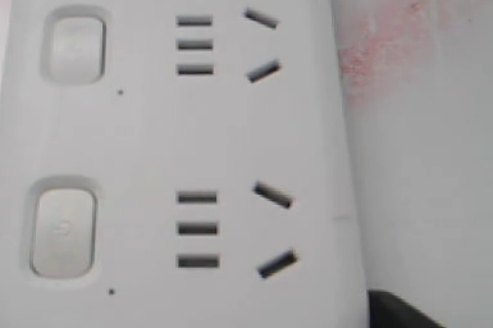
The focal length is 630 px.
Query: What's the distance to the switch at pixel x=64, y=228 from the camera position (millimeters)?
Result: ~109 mm
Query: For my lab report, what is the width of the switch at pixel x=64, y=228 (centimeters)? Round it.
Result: ~1 cm
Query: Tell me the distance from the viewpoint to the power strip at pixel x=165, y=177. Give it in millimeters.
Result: ~112 mm
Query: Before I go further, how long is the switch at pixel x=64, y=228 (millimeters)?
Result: ~16 mm
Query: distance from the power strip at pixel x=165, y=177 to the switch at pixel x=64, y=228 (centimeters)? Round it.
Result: ~2 cm
